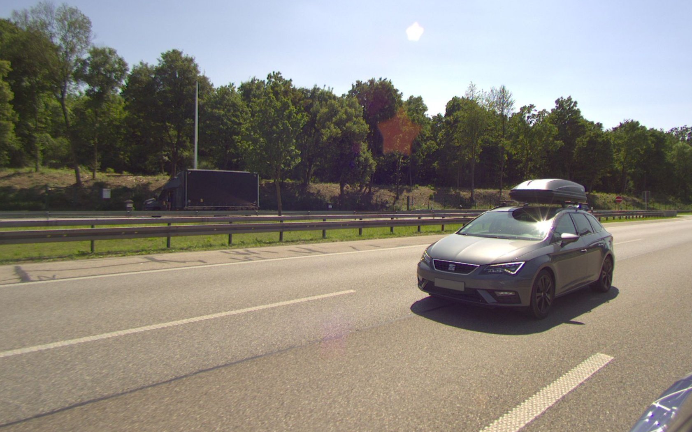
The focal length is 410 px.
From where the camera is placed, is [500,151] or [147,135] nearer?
[147,135]

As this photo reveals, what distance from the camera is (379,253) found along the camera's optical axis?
11576mm

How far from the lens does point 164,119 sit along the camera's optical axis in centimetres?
4327

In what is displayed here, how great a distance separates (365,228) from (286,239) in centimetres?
556

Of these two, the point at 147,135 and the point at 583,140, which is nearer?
the point at 147,135

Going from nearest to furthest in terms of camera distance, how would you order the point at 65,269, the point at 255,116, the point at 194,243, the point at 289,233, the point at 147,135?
1. the point at 65,269
2. the point at 194,243
3. the point at 289,233
4. the point at 255,116
5. the point at 147,135

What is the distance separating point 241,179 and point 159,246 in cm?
2144

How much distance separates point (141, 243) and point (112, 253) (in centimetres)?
321

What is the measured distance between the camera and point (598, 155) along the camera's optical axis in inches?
2710

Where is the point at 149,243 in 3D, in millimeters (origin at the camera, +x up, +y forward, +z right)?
(-916, 13916, -6741)

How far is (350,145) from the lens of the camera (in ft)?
146

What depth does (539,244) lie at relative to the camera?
561 cm

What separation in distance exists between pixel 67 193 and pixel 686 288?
152 feet

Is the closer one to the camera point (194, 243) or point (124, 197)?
point (194, 243)

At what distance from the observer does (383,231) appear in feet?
59.6

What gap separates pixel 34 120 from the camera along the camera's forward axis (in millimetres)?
44922

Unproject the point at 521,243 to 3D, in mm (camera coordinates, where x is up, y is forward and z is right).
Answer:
(-318, 4996, 2117)

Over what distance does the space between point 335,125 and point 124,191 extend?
25259mm

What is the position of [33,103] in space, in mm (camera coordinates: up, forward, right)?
(11173, 41250, -32437)

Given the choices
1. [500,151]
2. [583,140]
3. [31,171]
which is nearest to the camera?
[31,171]

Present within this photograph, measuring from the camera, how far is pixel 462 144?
68895 millimetres

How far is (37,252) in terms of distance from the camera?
11.8 meters

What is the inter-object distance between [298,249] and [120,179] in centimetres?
3983
